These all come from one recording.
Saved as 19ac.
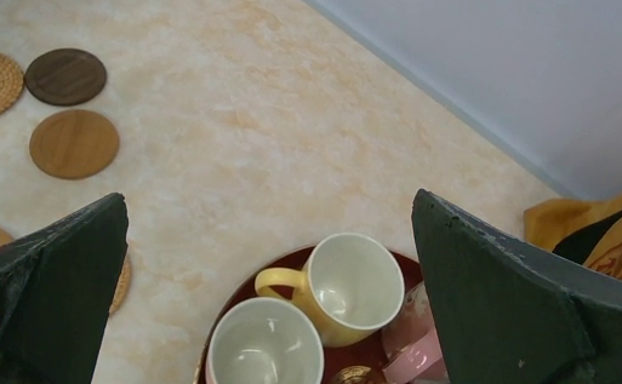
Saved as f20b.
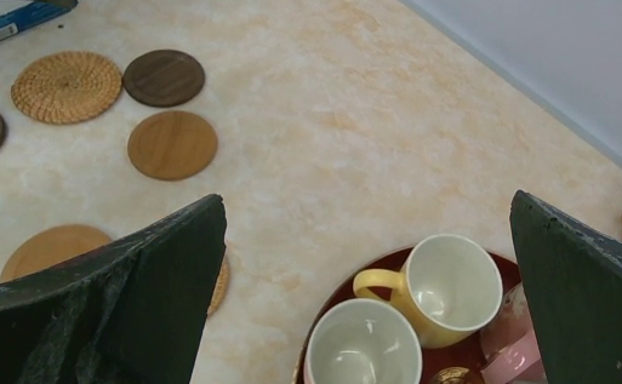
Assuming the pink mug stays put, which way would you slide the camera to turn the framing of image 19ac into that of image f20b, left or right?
Left
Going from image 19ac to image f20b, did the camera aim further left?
Yes
